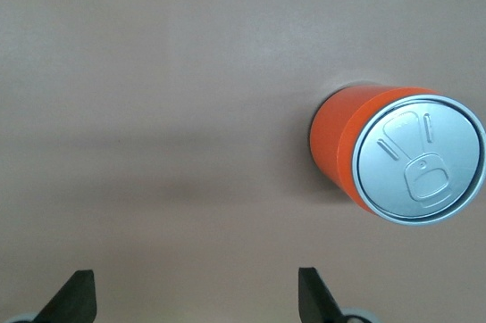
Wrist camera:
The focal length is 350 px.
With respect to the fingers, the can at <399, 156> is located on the right.
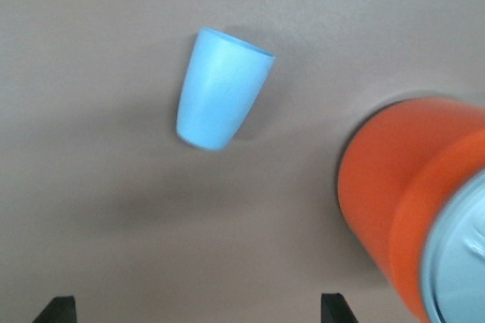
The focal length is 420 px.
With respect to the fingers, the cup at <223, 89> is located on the right.
